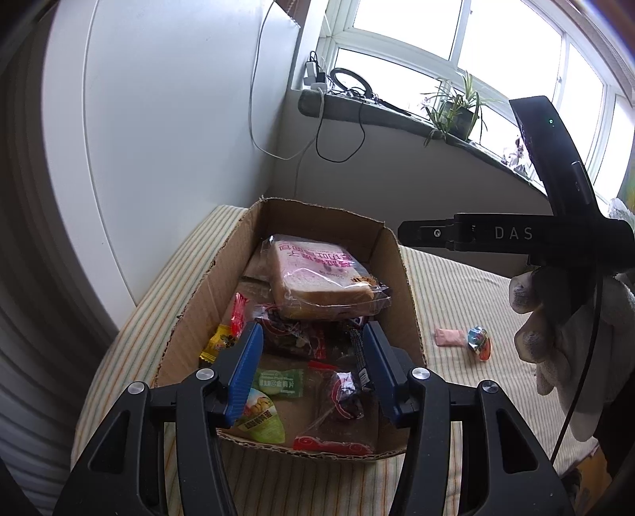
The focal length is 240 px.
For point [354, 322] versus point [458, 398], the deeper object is point [354, 322].
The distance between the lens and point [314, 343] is 7.9 inches.
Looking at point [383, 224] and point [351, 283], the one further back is point [383, 224].
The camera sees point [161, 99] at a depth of 6.3 inches.
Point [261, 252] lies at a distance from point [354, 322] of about 5.5 inches.
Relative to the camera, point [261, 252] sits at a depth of 11.5 inches.
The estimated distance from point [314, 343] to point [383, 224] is 6.8 inches.
